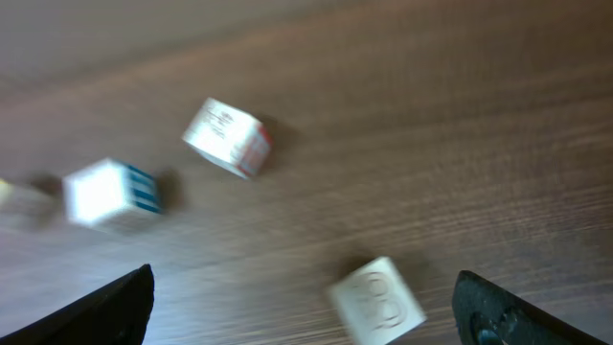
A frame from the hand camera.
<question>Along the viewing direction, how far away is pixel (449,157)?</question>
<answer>7.2 inches</answer>
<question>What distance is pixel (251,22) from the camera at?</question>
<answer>9.0 inches</answer>
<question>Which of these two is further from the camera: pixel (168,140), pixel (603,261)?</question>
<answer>pixel (168,140)</answer>
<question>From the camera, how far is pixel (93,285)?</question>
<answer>7.4 inches</answer>
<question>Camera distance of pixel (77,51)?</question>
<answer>8.7 inches</answer>
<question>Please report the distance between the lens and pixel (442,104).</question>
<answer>7.6 inches</answer>
